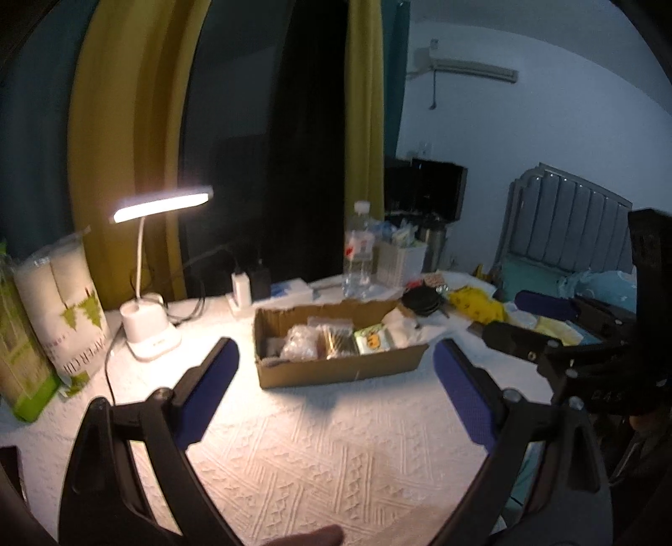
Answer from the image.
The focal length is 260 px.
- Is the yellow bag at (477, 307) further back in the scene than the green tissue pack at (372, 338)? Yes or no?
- yes
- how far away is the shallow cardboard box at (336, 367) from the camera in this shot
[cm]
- approx. 34 cm
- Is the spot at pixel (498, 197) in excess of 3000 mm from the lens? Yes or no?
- no
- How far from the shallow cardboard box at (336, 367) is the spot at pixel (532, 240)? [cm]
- approx. 221 cm
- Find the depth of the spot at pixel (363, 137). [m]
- approx. 1.02 m
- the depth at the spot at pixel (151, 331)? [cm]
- approx. 37 cm
